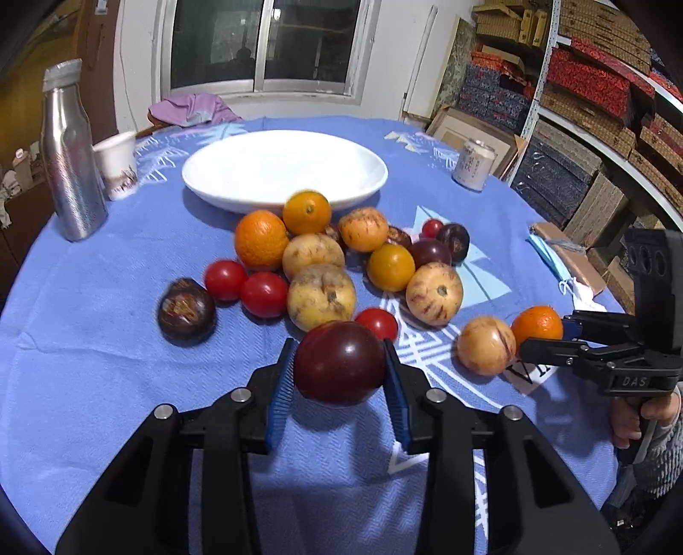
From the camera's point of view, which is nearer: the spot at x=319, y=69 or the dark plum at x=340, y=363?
The dark plum at x=340, y=363 is in front.

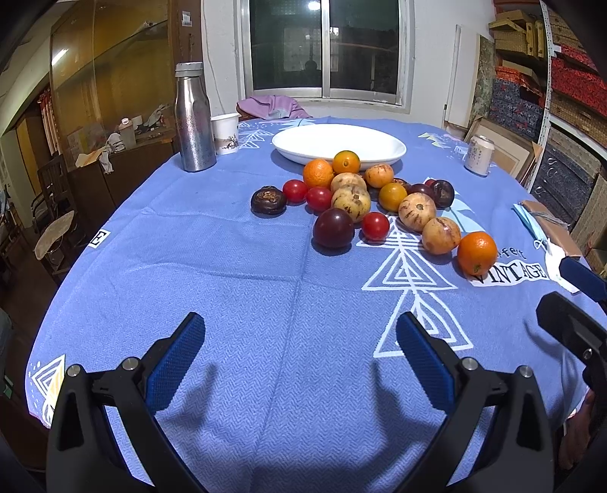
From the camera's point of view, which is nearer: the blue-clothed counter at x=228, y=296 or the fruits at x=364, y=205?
The blue-clothed counter is in front.

